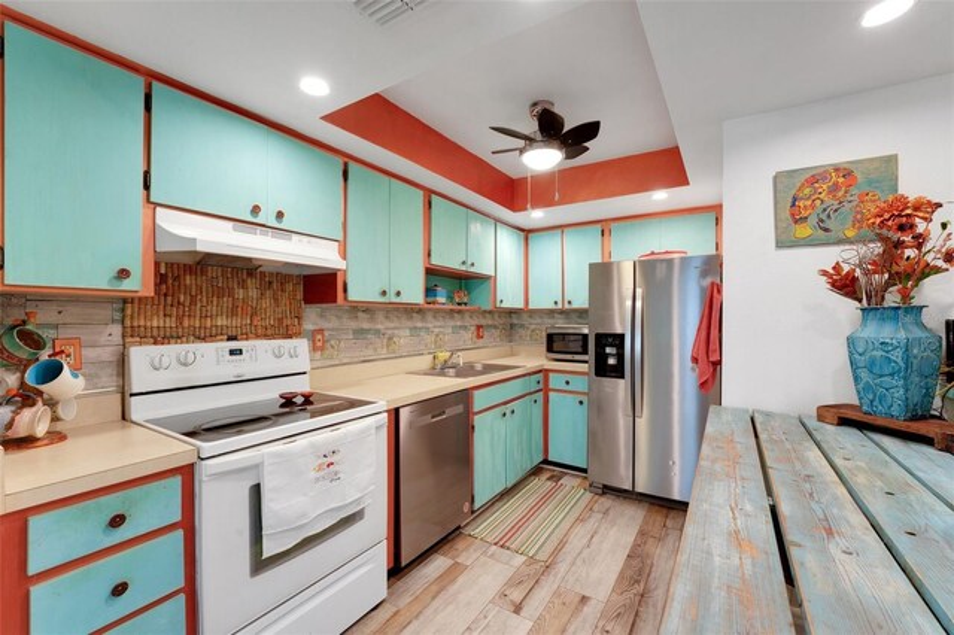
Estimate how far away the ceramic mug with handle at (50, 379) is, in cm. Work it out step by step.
Edge pixels: (31, 365), (79, 394)
Actual size ~ 18.9 cm
Size in the image = sqrt((79 - 31)**2 + (394 - 365)**2) = 56 px
Focal length ~ 410 px
Depth = focal length * actual size / size in the image = 410 * 18.9 / 56 = 138.4 cm
